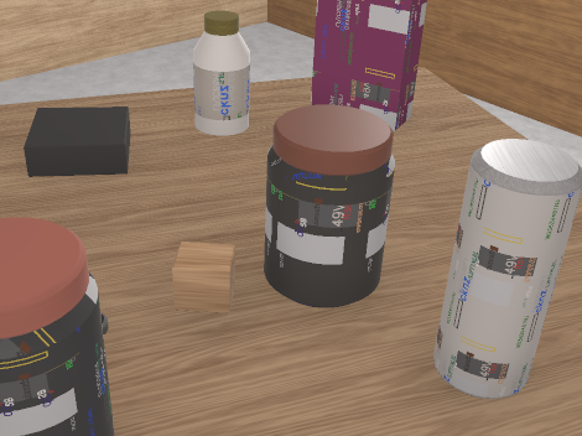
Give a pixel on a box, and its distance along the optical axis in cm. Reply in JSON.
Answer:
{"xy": [78, 141], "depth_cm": 58.5}

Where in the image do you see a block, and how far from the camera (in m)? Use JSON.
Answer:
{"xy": [203, 276], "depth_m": 0.438}

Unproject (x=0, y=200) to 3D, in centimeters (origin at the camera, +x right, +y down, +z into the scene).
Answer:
(-21.8, -1.3, 55.6)

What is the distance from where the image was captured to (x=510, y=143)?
364 millimetres

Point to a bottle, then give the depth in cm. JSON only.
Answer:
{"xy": [222, 76], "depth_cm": 64.1}

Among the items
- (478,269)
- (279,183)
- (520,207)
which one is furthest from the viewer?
(279,183)

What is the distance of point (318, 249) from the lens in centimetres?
43.2

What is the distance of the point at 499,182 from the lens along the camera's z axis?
0.335 m

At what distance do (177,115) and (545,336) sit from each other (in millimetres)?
404

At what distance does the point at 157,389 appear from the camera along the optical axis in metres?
0.395

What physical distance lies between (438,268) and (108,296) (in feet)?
0.722

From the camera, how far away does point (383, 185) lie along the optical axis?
1.393ft

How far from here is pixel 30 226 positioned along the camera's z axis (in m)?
0.288

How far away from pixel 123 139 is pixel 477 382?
0.344 m

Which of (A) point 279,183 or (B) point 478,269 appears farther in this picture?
(A) point 279,183

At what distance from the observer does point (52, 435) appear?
0.914 feet

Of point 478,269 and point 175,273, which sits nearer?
point 478,269

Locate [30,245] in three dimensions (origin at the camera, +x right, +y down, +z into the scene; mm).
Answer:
(-97, 10, 276)

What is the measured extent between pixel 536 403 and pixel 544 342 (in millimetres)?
54

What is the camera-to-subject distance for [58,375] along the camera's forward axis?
0.268 m

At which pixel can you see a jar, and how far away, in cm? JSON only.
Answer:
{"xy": [17, 369], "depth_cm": 25.7}
